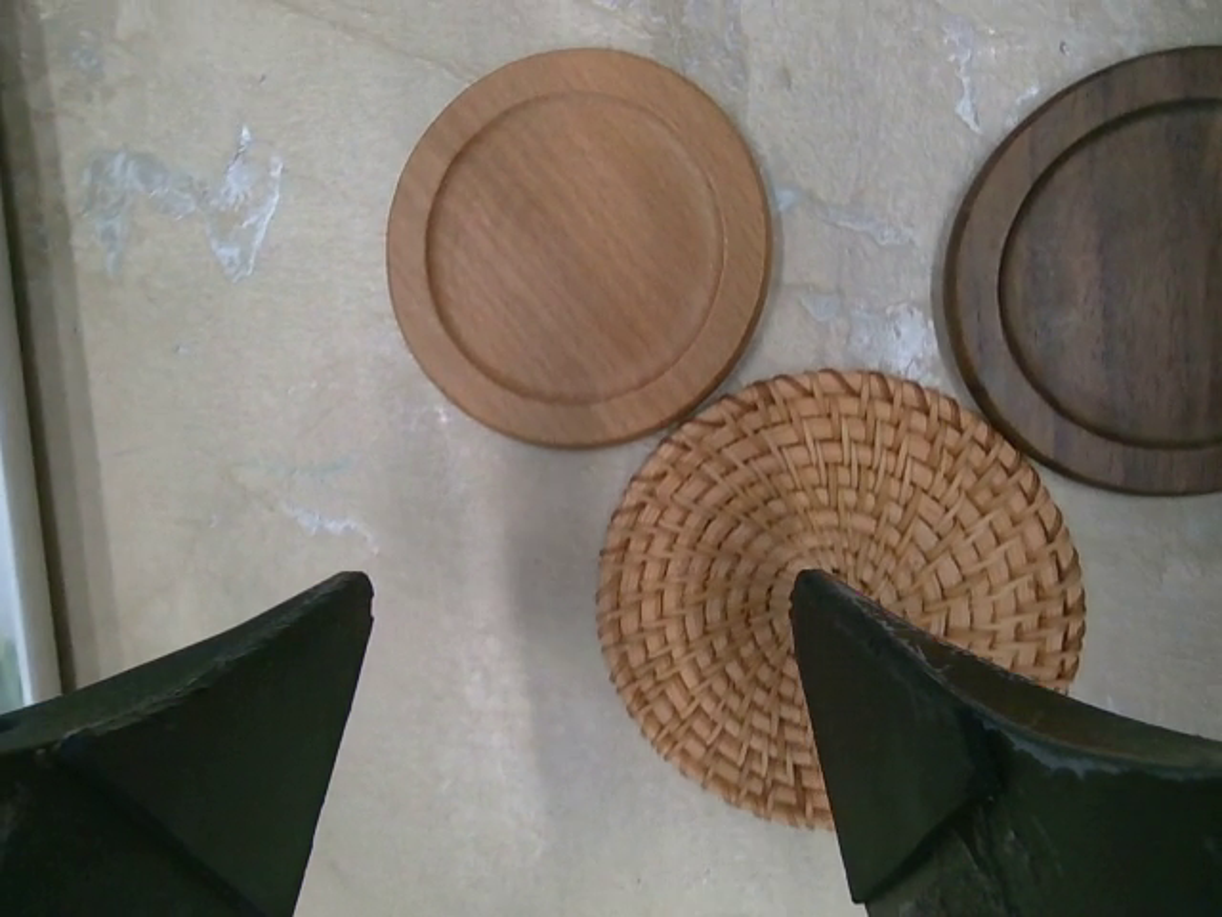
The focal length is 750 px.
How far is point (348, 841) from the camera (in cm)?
20.2
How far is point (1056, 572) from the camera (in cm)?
16.1
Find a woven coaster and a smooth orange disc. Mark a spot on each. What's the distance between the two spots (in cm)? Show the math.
Woven coaster: pixel (860, 476), depth ≈ 16.7 cm
Smooth orange disc: pixel (579, 243), depth ≈ 17.2 cm
Offset in the image plane ≈ 8.3 cm
Depth offset = 17.2 - 16.7 = 0.5 cm
Distance = √(offset in the image plane² + depth offset²) = √(8.3² + 0.5²) = 8.3 cm
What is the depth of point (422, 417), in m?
0.186
